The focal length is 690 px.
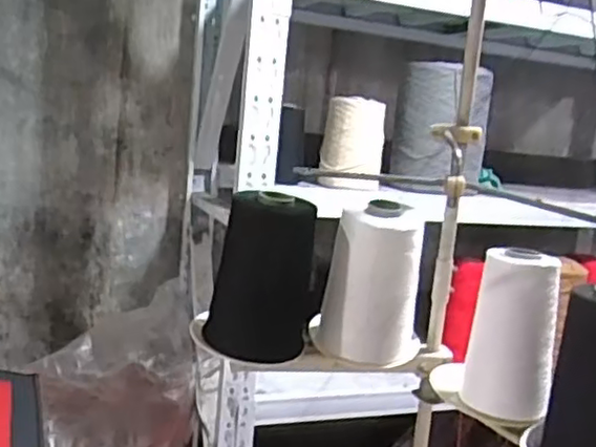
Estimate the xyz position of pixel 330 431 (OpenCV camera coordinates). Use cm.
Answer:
(9.3, 60.1, 199.8)

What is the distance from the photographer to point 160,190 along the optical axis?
1.810 m

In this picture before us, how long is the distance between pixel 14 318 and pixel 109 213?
348 millimetres

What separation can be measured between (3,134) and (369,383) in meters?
1.017

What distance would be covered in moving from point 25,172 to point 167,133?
13.85 inches

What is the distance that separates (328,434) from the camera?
6.561ft

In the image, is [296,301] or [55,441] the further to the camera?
[55,441]

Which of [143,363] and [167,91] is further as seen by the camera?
[167,91]

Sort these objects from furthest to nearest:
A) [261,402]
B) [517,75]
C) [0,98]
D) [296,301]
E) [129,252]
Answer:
[517,75], [129,252], [0,98], [261,402], [296,301]

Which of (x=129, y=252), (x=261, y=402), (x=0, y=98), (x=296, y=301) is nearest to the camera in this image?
(x=296, y=301)

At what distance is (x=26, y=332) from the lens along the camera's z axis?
1.754m

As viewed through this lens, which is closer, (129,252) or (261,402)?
(261,402)

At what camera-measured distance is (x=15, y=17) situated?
159.7 centimetres

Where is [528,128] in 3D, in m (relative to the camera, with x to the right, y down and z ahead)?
(0.736, -0.304, 2.198)

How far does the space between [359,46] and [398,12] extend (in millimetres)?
171

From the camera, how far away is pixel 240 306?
70.2 centimetres

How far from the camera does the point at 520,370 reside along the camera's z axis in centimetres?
68.4

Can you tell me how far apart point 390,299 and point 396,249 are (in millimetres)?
57

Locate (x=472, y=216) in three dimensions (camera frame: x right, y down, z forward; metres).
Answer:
(0.546, -0.021, 2.154)

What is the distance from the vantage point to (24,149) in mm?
1661

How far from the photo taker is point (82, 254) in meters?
1.759

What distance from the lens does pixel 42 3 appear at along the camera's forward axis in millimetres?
1608

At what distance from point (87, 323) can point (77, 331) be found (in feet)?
0.111
